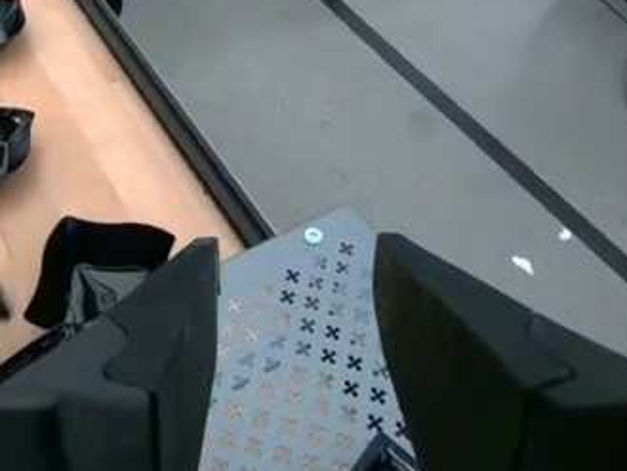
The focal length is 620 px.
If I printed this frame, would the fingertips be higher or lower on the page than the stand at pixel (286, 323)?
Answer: Higher.
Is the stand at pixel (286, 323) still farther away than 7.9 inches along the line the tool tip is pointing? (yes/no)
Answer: No.
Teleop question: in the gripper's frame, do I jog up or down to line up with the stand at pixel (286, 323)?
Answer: Down.
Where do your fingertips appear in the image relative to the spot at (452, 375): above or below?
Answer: Above.
